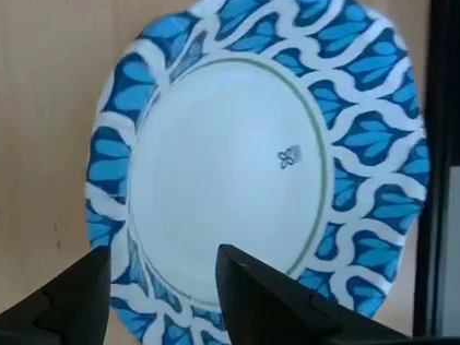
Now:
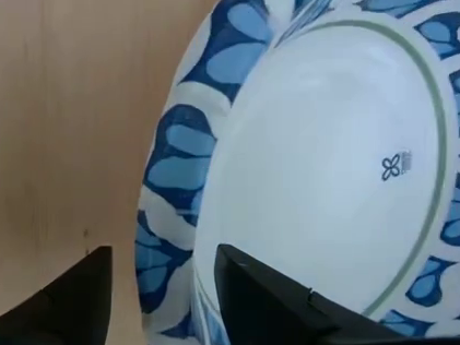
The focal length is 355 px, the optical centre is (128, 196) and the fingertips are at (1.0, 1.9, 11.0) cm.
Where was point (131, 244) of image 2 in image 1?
[84, 225]
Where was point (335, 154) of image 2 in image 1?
[240, 151]
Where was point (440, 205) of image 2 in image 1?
[328, 182]
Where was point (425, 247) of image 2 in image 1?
[324, 216]
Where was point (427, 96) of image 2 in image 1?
[299, 103]
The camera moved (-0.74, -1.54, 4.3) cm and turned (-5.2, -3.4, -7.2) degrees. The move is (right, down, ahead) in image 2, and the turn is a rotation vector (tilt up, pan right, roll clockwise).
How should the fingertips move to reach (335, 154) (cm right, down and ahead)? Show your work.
Match in image 1: (240, 151)
Lens distortion: small
Corrected for the turn = (240, 151) rotated by (5.2, 3.4, 7.2) degrees = (272, 133)
Parallax in x = 272 - 335 = -63 px
Pixels from centre = 272 - 128 = 144 px
Depth = (focal length * move right - pixels from centre * move ahead) / parallax = (355 * (-0.74) - 144 * 4.3) / (-63) = (-262.7 - 619.2) / (-63) = -881.9 / (-63) = 14.0 cm
Right of the camera = (x - centre x) * depth / focal length = (335 - 128) * 14.0 / 355 = 8.2 cm
Down from the camera = (y - centre y) * depth / focal length = (154 - 196) * 14.0 / 355 = -1.7 cm
From the fingertips = (right, down, depth) - fingertips = (8.2, -1.7, 14.0) - (1.0, 1.9, 11.0) = (7.2, -3.6, 3.0) cm
Would closing now pinch that exact spot? no
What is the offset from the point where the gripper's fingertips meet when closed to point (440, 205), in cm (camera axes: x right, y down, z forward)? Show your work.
Match in image 1: (328, 182)
Lens distortion: small
Corrected for the turn = (328, 182) rotated by (5.2, 3.4, 7.2) degrees = (360, 176)
Parallax in x = 360 - 440 = -80 px
Pixels from centre = 360 - 128 = 232 px
Depth = (focal length * move right - pixels from centre * move ahead) / parallax = (355 * (-0.74) - 232 * 4.3) / (-80) = (-262.7 - 997.6) / (-80) = -1260.3 / (-80) = 15.8 cm
Right of the camera ≈ 14.1 cm
Down from the camera ≈ 0.4 cm
From the fingertips = (right, down, depth) - fingertips = (14.1, 0.4, 15.8) - (1.0, 1.9, 11.0) = (13.1, -1.5, 4.8) cm
Would closing now pinch that exact spot? no
